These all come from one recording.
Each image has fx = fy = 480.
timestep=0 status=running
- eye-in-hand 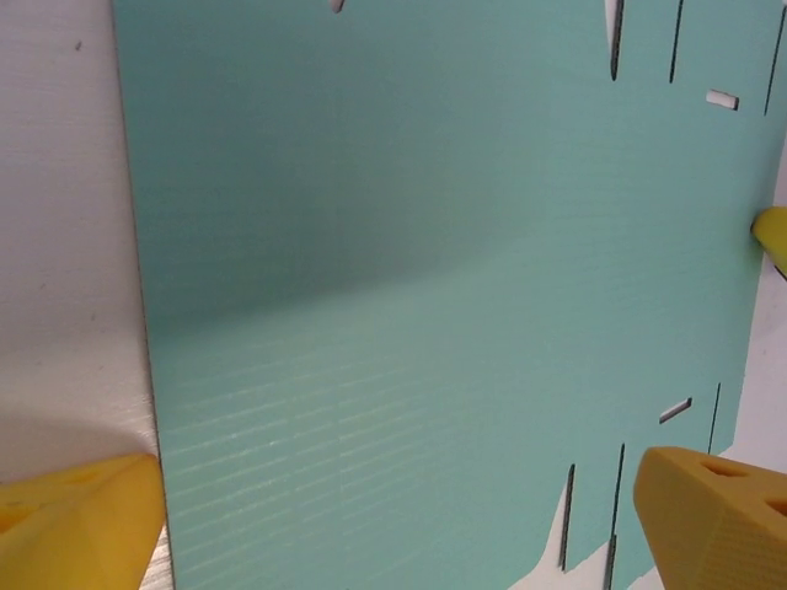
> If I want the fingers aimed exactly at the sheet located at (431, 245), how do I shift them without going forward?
0.8 cm to the right, then 3.0 cm up
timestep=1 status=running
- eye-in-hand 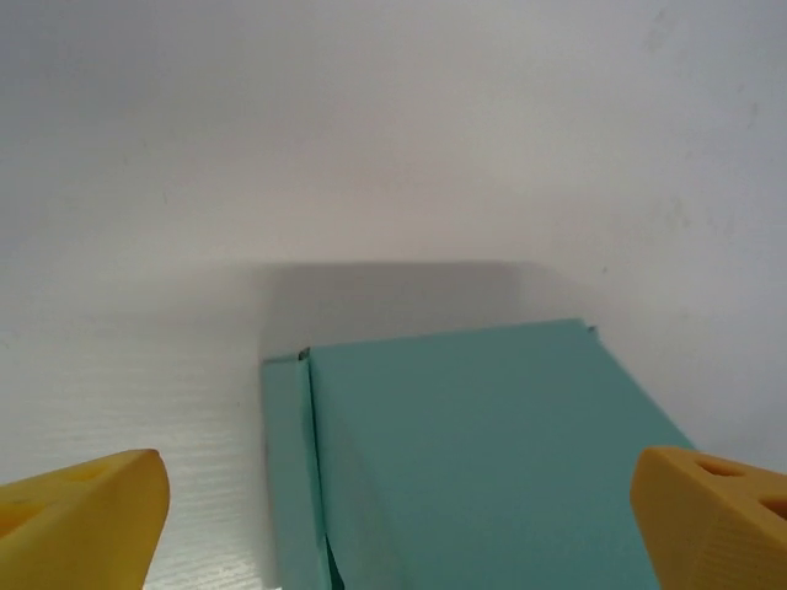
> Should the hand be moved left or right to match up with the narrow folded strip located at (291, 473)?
left
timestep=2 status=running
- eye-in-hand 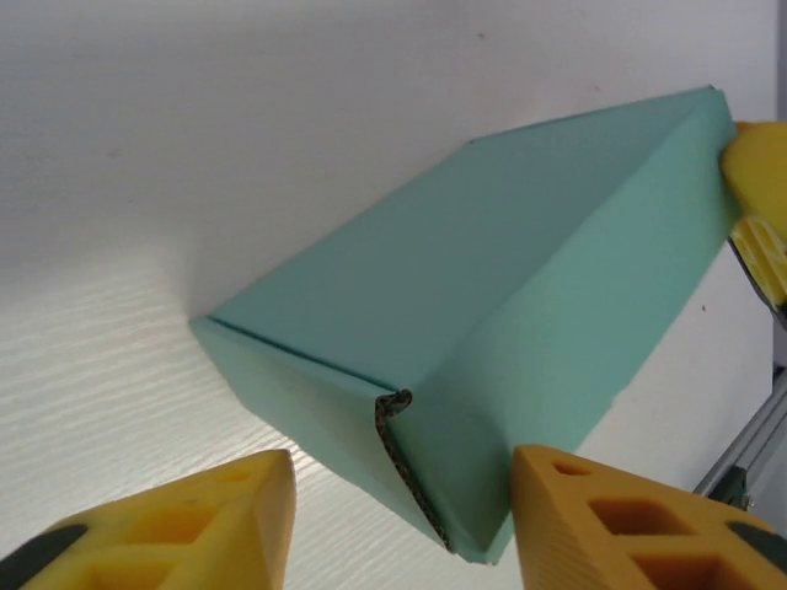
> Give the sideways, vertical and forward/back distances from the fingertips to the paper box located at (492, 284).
1.9 cm to the right, then 3.0 cm up, then 2.2 cm forward
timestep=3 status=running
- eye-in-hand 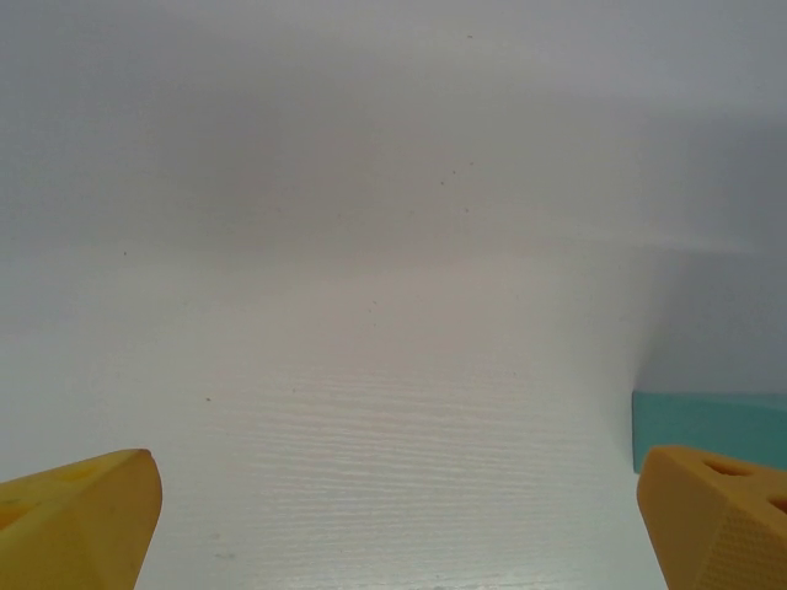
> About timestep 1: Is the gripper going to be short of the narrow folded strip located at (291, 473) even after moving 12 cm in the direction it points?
no
